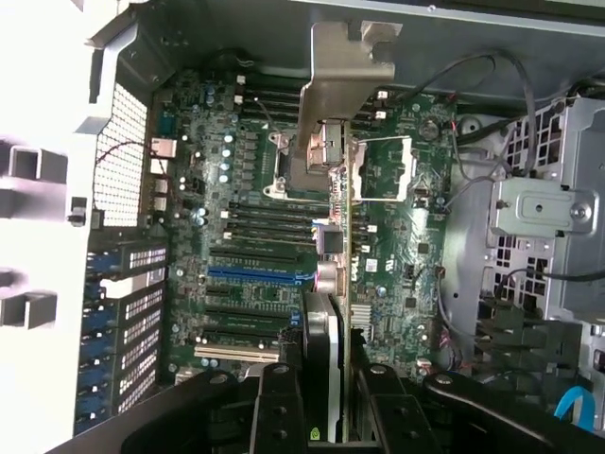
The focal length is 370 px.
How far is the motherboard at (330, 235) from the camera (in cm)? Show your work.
Real size ≈ 29.4 cm
Endpoints: (162, 225), (442, 242)
Apparent size = sqrt((442 - 162)^2 + (242 - 225)^2) = 281 px
Distance = focal length * real size / apparent size = 370 * 29.4 / 281 = 38.7 cm
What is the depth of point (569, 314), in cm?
31.7
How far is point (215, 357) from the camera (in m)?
0.38
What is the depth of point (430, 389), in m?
0.10
